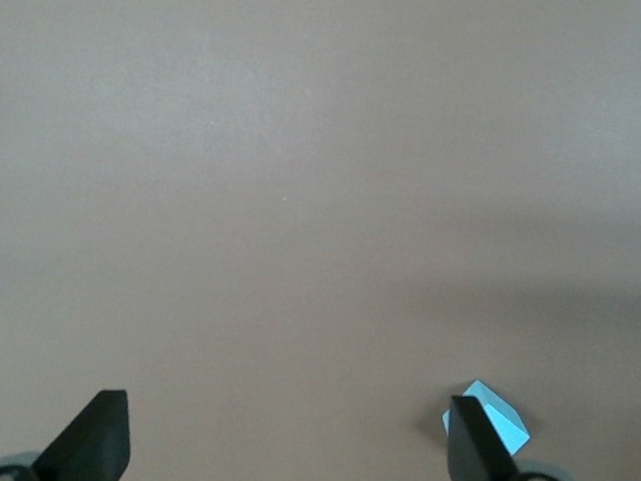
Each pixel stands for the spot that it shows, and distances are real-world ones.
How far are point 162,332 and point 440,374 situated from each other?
1.092 ft

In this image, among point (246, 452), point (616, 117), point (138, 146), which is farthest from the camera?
point (246, 452)

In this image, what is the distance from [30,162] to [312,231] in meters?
0.345

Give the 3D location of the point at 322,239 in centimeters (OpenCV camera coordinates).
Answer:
(0.2, -0.1, 62.3)

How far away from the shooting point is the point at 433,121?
1.936 ft

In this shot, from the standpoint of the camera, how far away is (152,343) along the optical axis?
0.662m

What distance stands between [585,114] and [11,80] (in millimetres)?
648

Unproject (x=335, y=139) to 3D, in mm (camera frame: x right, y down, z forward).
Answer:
(16, -112, 603)

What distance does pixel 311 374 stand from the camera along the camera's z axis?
2.133ft

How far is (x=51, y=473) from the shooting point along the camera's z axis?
0.117 metres

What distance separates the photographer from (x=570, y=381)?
2.045 feet

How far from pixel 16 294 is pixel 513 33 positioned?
653 mm

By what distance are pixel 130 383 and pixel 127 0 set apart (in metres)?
0.450

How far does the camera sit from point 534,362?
0.623 meters

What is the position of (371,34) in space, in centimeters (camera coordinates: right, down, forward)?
(5.6, -22.4, 58.1)

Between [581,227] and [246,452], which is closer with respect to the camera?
[581,227]

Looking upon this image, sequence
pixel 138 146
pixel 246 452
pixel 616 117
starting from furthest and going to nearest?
pixel 246 452
pixel 138 146
pixel 616 117

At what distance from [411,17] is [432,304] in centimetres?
31.7

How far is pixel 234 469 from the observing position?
2.229 feet

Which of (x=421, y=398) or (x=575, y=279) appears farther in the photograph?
(x=421, y=398)

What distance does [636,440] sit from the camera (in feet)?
2.061

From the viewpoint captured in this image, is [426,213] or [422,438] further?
[422,438]

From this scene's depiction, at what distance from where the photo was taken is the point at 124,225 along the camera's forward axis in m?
0.641
